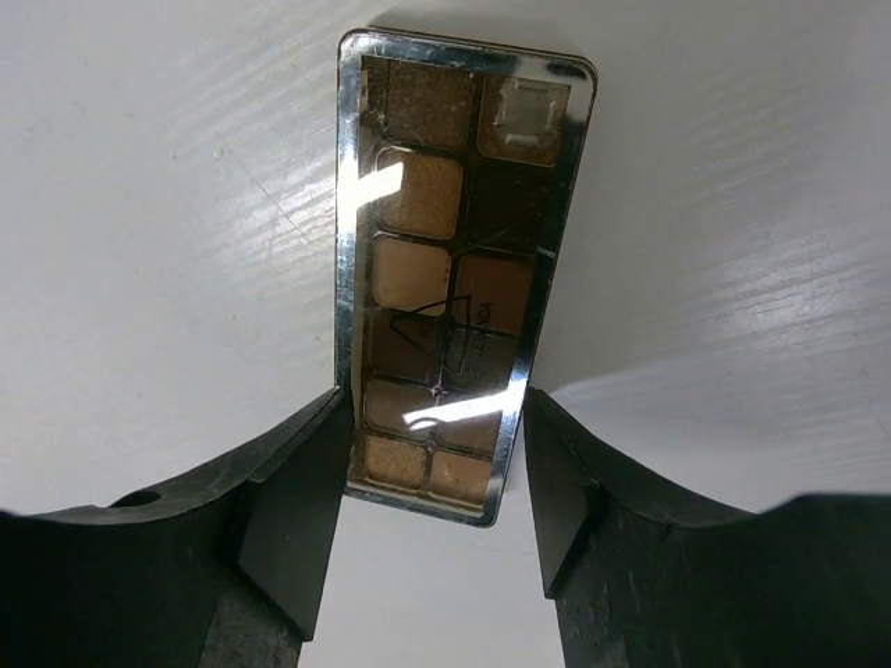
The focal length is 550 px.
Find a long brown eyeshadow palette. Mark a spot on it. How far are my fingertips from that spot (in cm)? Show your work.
Where the fingertips would meet: pixel (436, 400), depth ~ 14.9 cm
Long brown eyeshadow palette: pixel (443, 266), depth ~ 12.6 cm
Ahead = object depth - fingertip depth = 12.6 - 14.9 = -2.3 cm
Right of the fingertips ~ 0.3 cm
Down from the fingertips ~ -3.4 cm
Total distance = sqrt(ahead**2 + right**2 + down**2) = sqrt((-2.3)**2 + 0.3**2 + (-3.4)**2) = 4.1 cm
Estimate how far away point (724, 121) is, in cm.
11.3
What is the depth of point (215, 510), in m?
0.069
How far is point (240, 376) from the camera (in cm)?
16.8
